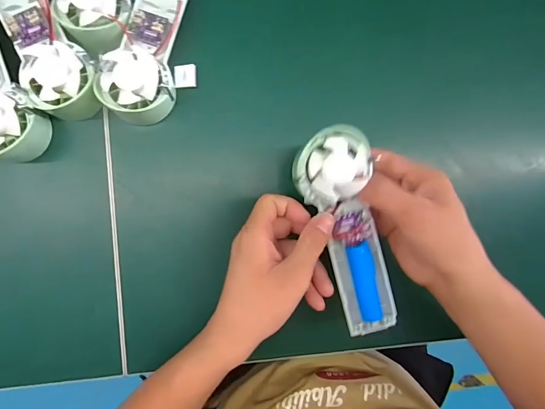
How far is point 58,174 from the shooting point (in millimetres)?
355

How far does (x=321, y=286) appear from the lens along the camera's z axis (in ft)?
1.00

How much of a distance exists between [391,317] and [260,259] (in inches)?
4.96

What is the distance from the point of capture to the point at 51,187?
359 mm

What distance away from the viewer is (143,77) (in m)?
0.29

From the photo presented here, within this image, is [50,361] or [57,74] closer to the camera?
[57,74]

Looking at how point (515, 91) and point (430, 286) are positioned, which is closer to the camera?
point (430, 286)

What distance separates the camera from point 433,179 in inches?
11.69

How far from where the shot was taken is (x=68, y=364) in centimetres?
35.9

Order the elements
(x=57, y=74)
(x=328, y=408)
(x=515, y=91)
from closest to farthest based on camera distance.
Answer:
(x=57, y=74) < (x=328, y=408) < (x=515, y=91)

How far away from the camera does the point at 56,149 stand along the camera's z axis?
0.34 meters

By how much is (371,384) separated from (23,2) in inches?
18.79

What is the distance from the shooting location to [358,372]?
0.38 metres

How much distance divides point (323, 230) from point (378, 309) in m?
0.08

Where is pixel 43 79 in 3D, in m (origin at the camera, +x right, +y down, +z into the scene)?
(-0.189, -0.103, 0.284)

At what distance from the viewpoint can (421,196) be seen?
28.9 centimetres

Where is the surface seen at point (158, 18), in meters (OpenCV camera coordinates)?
(-0.101, -0.165, 0.311)

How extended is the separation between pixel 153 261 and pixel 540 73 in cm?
56.5

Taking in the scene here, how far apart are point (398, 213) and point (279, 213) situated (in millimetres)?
97

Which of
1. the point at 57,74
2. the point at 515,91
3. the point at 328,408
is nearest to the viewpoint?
the point at 57,74

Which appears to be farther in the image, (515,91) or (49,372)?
(515,91)

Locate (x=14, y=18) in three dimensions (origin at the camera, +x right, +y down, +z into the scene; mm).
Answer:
(-220, -158, 291)

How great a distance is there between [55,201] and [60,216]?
17mm
